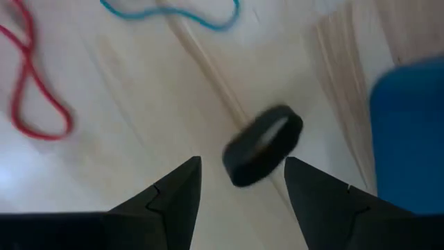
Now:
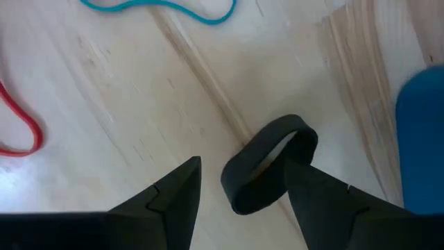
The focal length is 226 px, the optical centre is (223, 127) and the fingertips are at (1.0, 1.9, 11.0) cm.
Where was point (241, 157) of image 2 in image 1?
[239, 140]
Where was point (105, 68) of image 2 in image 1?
[128, 66]
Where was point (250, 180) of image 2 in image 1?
[247, 159]
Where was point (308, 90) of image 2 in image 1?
[296, 83]
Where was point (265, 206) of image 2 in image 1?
[260, 179]
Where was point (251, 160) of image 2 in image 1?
[248, 144]
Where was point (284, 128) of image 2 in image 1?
[276, 116]
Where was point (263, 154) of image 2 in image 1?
[258, 136]
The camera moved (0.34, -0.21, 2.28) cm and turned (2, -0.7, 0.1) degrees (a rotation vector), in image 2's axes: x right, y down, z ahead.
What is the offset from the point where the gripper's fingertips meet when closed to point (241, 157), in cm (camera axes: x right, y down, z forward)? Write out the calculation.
In image 1: (239, 140)
Lens distortion: small
With the camera's turn undone = (239, 140) rotated by (-2, 0.7, -0.1) degrees = (242, 148)
Disparity in y = 148 - 157 = -9 px, too small to triangulate
Depth ≈ 11.5 cm
Right of the camera = (x - centre x) × depth / focal length = (241 - 223) × 11.5 / 226 = 0.9 cm
Down from the camera = (y - centre y) × depth / focal length = (157 - 127) × 11.5 / 226 = 1.5 cm
From the fingertips = (right, down, depth) - fingertips = (0.9, 1.5, 11.5) - (1.0, 1.9, 11.0) = (-0.1, -0.4, 0.5) cm
Between the fingers? maybe
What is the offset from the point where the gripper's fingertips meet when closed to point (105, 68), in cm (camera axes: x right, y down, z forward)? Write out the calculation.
In image 1: (128, 66)
Lens distortion: small
With the camera's turn undone = (128, 66) rotated by (-2, 0.7, -0.1) degrees = (132, 75)
Disparity in x = 132 - 105 = 27 px
Pixels from centre = 132 - 223 = -91 px
Depth = (focal length × move right - pixels from centre × move ahead) / disparity = (226 × 0.34 - (-91) × 2.28) / 27 = (76.84 - (-207.48)) / 27 = 284.32 / 27 = 10.5 cm
Right of the camera = (x - centre x) × depth / focal length = (105 - 223) × 10.5 / 226 = -5.5 cm
Down from the camera = (y - centre y) × depth / focal length = (68 - 127) × 10.5 / 226 = -2.7 cm
From the fingertips = (right, down, depth) - fingertips = (-5.5, -2.7, 10.5) - (1.0, 1.9, 11.0) = (-6.5, -4.6, -0.5) cm
Between the fingers? no
